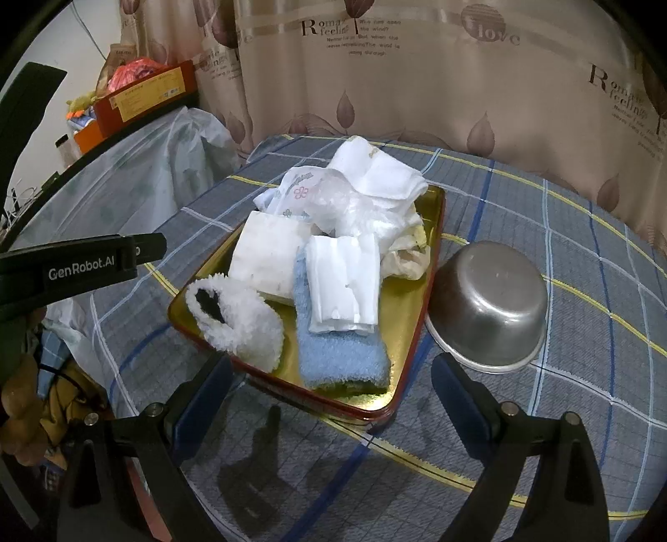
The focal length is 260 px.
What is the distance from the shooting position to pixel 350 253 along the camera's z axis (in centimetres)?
16.3

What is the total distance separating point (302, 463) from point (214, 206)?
36.9 cm

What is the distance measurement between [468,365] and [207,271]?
22.3 cm

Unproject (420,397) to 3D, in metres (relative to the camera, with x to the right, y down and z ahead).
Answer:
(0.061, 0.080, 0.158)

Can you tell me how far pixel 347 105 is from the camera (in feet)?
1.486

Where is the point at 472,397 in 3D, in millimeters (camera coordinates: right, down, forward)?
(48, 39, 72)

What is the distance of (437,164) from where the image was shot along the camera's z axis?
37.6cm

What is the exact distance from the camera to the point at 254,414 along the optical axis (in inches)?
6.24

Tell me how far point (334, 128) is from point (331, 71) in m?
0.142

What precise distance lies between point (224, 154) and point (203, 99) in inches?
9.06

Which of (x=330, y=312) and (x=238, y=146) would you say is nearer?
(x=330, y=312)

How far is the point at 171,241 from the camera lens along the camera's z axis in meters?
0.315

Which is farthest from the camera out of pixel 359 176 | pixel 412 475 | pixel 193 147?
pixel 193 147

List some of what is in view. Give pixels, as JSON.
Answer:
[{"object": "plaid table", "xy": [584, 376]}]

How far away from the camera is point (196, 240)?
1.004 feet

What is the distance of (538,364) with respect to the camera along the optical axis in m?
0.154

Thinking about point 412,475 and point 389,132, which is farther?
point 389,132

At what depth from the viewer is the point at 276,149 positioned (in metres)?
0.494
